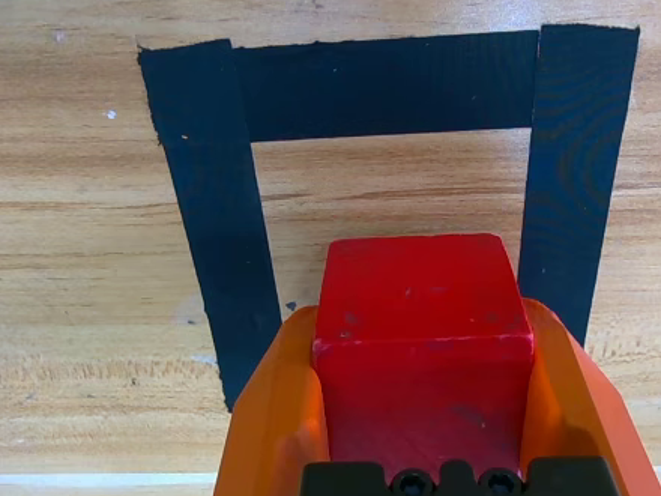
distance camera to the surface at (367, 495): 0.071 m
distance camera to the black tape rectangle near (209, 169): 0.141 m
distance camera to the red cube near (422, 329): 0.106 m
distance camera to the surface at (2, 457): 0.197 m
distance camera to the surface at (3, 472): 0.201 m
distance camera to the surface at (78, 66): 0.132 m
